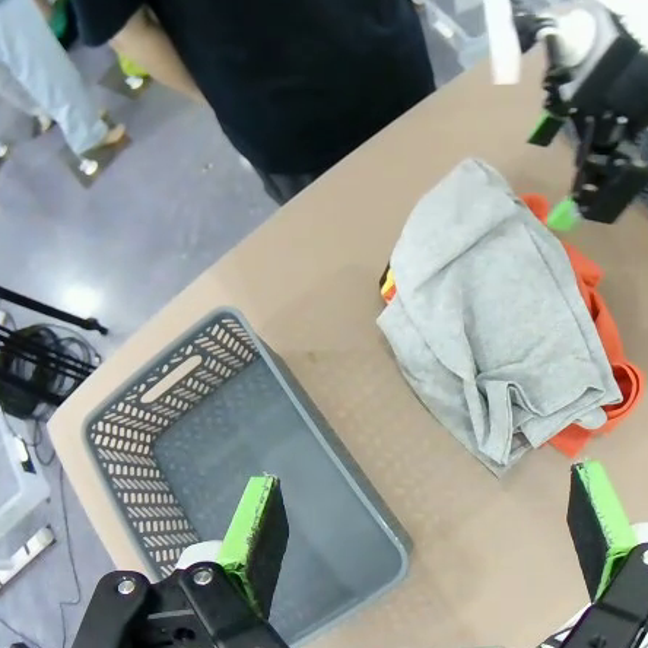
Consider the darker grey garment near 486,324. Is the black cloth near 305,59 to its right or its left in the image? left
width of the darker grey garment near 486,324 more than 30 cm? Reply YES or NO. NO
